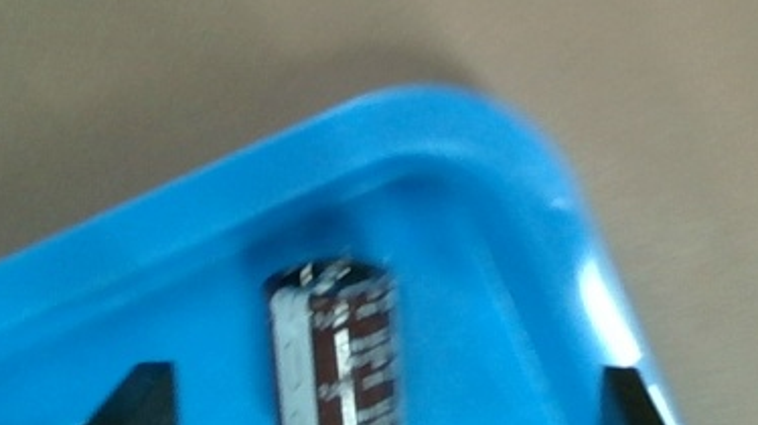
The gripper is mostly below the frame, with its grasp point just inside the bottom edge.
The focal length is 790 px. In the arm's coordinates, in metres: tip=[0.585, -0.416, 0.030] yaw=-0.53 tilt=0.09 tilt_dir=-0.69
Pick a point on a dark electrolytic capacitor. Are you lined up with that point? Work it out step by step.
Dark electrolytic capacitor: at (333, 304)
Going straight down, the gripper lands at: (384, 371)
Offset right in the image ≈ -0.011 m
Offset up in the image ≈ 0.019 m
Image right, in the arm's axes = (cos(yaw), sin(yaw)) = (cos(-0.53), sin(-0.53)) = (0.863, -0.506)
Image up, in the arm's axes = (-sin(yaw), cos(yaw)) = (0.506, 0.863)
Move = offset right · image right + offset up · image up = -0.011 · (0.863, -0.506) + 0.019 · (0.506, 0.863) = (0.000, 0.022) m
New position = tip + move = (0.585, -0.416) + (0.000, 0.022) = (0.585, -0.394) m
Length of the move = √(0.000² + 0.022²) = 0.022 m
Lined up (within 0.02 m)? 0.022 ≥ 0.02, so no
